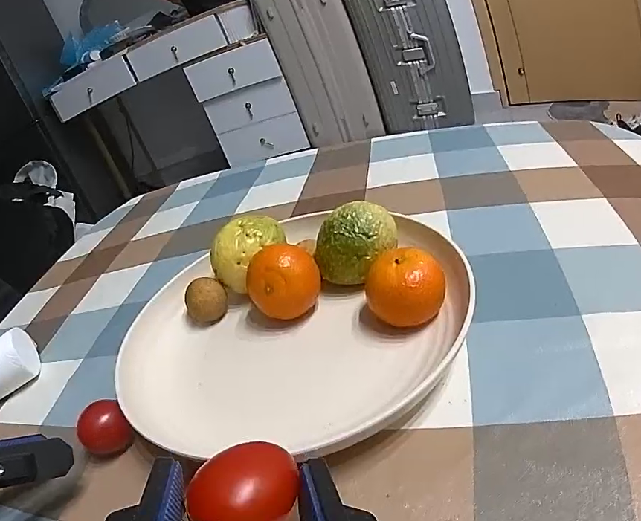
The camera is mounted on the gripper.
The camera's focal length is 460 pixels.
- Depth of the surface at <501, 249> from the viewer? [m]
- About 0.27 metres.
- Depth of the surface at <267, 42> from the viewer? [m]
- About 1.57 metres.
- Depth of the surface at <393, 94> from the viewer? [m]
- About 1.62 metres.
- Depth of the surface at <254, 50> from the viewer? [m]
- About 1.59 metres.
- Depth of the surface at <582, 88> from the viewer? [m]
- About 1.92 metres.
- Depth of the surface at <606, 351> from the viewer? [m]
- About 0.18 metres.
